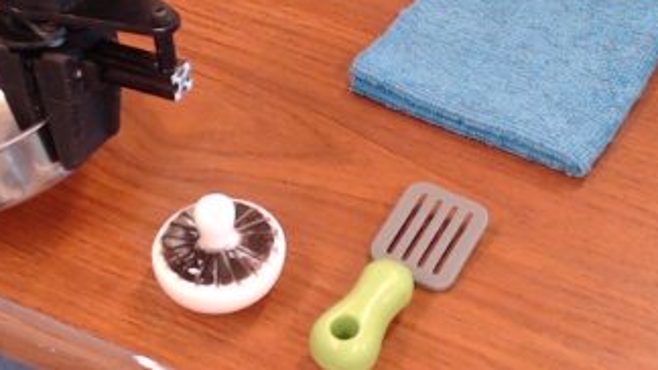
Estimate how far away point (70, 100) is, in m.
0.41
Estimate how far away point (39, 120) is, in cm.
42.8
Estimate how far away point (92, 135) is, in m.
0.43
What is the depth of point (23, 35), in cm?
41.3
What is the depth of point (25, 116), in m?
0.42
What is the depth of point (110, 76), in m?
0.40
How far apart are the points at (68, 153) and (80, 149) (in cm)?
0.7
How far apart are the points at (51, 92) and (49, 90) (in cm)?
0.1
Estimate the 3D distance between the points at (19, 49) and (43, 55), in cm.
1.2
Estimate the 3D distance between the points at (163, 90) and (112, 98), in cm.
4.4
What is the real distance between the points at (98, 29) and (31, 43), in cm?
2.7
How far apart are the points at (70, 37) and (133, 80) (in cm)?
2.5
